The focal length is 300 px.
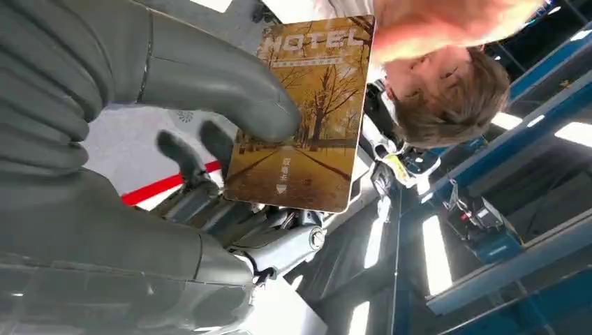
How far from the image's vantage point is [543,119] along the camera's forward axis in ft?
10.188

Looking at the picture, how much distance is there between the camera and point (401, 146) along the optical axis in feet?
6.169

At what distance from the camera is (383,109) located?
1870 mm

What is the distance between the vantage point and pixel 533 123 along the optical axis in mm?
3118

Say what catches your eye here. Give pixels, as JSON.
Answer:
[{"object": "card", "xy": [306, 111]}, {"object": "person", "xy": [447, 91]}]

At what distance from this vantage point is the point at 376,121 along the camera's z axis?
1.873 metres

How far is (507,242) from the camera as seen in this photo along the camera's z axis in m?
1.842
